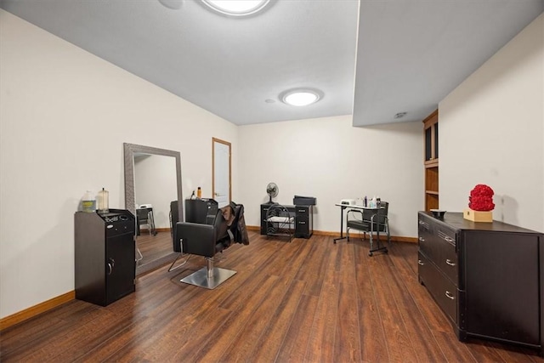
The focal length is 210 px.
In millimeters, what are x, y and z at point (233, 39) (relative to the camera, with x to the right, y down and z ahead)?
(-378, -1387, 2078)

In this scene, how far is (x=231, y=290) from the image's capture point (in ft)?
7.89

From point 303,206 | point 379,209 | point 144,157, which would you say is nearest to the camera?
point 144,157

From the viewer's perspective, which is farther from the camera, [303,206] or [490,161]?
[303,206]

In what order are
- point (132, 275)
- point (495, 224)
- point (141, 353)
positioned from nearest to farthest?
point (141, 353)
point (495, 224)
point (132, 275)

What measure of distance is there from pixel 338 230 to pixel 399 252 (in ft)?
4.12

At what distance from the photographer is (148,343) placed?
5.29ft

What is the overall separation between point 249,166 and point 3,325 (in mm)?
4303

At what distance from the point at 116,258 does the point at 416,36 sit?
11.2 feet

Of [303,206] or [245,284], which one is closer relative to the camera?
[245,284]

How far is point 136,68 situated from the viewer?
2674 mm

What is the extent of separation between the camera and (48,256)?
2.03m

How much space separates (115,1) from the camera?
166 cm

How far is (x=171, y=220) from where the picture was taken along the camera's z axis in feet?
11.0

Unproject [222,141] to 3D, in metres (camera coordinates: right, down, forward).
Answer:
(-1.11, -0.90, 4.77)

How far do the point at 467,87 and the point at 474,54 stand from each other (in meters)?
0.58

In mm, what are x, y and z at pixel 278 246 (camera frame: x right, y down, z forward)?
(121, 1239, 4027)

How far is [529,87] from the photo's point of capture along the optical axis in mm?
1624

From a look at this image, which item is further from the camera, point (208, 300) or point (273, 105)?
point (273, 105)

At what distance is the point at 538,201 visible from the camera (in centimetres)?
157

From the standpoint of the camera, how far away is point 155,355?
1.49 m

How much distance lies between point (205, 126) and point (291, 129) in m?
1.97

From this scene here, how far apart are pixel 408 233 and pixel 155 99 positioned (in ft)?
16.7
